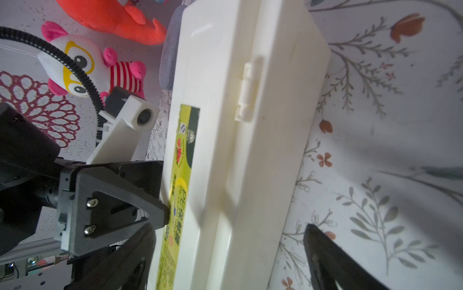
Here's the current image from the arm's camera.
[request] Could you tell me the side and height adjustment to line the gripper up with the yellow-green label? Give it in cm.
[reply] 3.3 cm to the left; 4.2 cm up
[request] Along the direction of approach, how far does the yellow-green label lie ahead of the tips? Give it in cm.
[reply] 5.2 cm
